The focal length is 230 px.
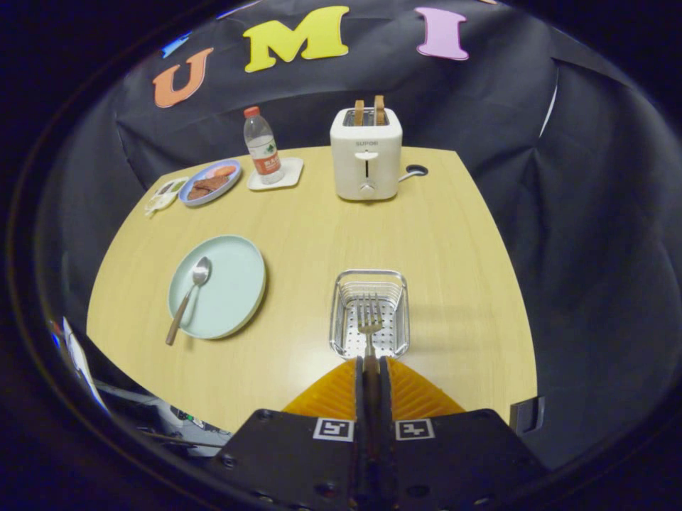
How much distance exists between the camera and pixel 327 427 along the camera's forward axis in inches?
2.29

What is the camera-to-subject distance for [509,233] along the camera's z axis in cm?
72.5

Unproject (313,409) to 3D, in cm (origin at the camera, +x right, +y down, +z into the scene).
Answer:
(-1.6, 7.7, 7.7)

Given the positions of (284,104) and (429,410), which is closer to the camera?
(429,410)

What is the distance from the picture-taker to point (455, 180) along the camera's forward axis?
474 millimetres

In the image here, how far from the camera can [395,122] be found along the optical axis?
33.8 cm

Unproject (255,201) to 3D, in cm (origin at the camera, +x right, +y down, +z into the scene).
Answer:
(-20.3, -14.2, 49.6)

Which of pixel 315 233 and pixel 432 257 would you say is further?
pixel 315 233

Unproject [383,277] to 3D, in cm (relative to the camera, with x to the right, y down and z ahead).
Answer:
(6.5, 3.9, 34.3)

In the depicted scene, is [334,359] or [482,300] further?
[482,300]

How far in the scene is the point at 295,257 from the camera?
0.384 meters

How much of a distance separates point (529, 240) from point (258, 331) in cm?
85.2

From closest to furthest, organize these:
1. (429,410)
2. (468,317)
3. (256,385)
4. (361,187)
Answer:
(429,410)
(256,385)
(468,317)
(361,187)

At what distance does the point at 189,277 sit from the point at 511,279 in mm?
584

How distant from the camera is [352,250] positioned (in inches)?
15.00

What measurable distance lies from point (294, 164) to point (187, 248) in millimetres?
366

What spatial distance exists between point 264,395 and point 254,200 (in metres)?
0.454

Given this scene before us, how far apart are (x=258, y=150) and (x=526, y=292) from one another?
95.5 cm

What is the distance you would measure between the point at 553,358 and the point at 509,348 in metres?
0.477

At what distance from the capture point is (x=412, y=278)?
33.5 cm

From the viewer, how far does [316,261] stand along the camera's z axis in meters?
0.375

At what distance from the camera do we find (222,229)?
0.449 meters

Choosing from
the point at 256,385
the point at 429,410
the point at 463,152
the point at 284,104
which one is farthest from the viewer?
the point at 463,152
